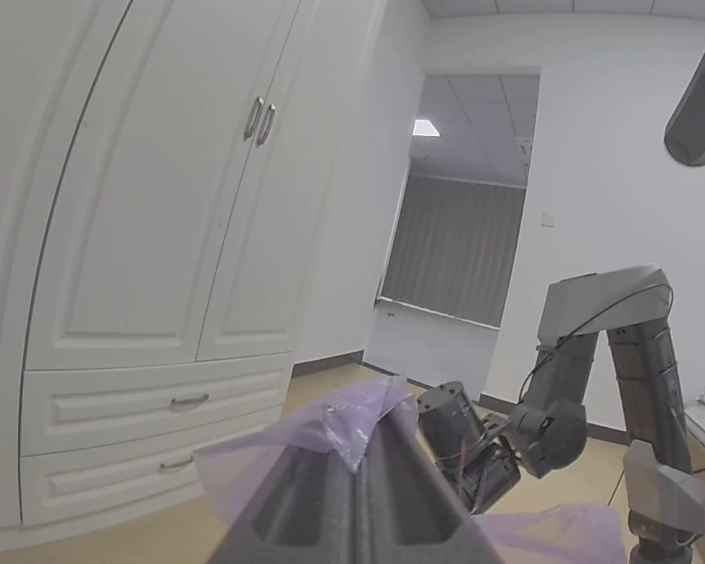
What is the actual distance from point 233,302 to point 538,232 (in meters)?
2.062

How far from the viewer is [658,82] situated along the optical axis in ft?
6.011

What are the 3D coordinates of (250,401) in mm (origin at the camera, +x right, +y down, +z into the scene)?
(-300, 359, 1094)

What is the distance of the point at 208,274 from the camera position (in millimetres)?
847

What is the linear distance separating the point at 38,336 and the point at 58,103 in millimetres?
397

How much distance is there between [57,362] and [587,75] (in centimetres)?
306.6

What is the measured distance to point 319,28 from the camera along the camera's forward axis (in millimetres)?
907

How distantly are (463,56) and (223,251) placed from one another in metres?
2.663

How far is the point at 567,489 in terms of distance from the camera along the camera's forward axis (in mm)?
1448

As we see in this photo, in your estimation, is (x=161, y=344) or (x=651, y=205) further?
(x=651, y=205)

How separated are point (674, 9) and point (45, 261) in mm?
3465

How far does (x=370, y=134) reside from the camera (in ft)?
7.711

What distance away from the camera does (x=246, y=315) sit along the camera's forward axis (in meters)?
0.995

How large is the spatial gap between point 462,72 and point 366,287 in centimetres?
187.7

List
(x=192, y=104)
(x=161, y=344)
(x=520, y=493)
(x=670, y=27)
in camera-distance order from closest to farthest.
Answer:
1. (x=192, y=104)
2. (x=161, y=344)
3. (x=520, y=493)
4. (x=670, y=27)

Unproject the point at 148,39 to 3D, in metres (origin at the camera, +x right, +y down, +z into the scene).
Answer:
(-0.385, -0.431, 0.545)

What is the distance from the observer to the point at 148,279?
718 mm

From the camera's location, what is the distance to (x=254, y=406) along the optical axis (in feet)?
3.666

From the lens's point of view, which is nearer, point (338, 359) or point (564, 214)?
point (564, 214)

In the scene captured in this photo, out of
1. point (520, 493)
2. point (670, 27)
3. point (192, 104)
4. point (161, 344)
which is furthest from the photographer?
point (670, 27)

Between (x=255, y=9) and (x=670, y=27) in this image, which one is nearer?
(x=255, y=9)

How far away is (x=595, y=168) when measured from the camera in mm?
2094

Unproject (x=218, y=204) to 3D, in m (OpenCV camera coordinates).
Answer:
(-0.308, -0.170, 0.816)
